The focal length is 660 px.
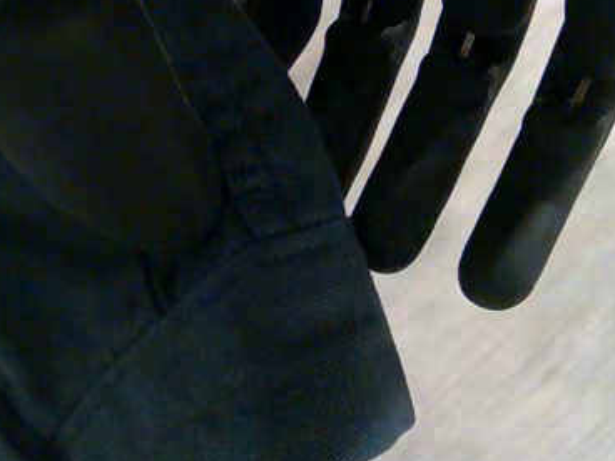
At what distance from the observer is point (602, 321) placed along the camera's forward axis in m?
0.499

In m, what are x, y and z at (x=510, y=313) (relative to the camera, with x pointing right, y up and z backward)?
(0.157, -0.065, -0.510)

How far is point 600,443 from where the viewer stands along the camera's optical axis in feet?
1.561

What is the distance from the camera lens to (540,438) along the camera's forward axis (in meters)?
0.482

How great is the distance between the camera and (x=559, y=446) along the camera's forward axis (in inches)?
18.85

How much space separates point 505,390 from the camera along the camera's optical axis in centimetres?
49.4

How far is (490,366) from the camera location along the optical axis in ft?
1.642

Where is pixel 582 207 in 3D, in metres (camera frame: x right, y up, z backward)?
(0.216, 0.017, -0.525)

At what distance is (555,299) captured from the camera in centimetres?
50.8

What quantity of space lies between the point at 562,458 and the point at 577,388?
5.3 centimetres

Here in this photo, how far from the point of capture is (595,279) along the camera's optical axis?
0.508 m

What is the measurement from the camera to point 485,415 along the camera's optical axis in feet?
1.613

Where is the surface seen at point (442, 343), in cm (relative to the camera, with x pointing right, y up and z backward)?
(10.4, -8.8, -51.0)
